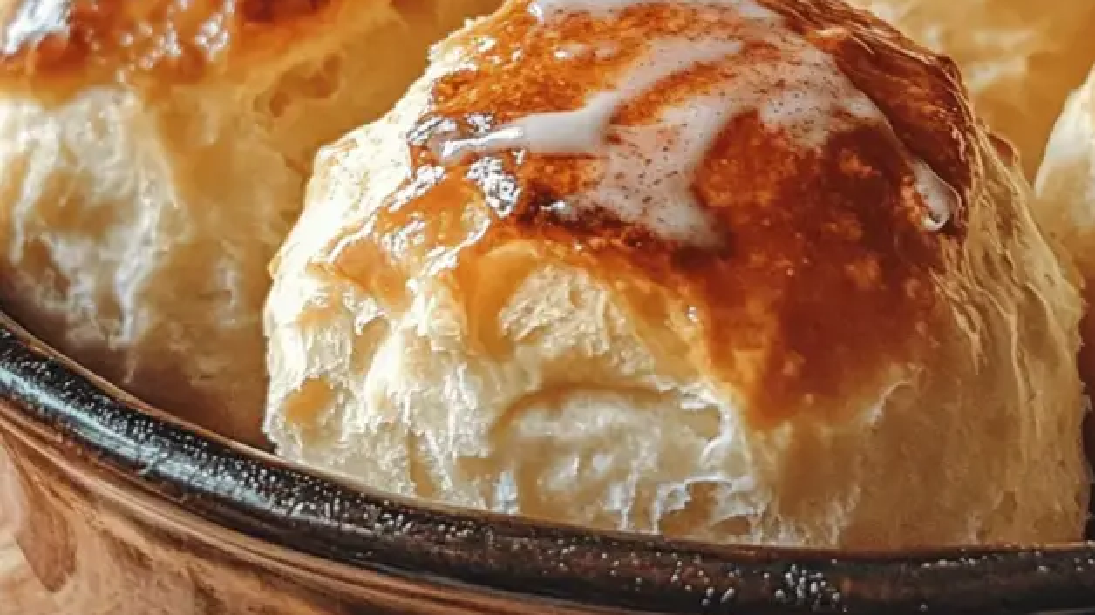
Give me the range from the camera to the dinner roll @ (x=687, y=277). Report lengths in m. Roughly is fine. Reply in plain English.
Close to 0.27 m.
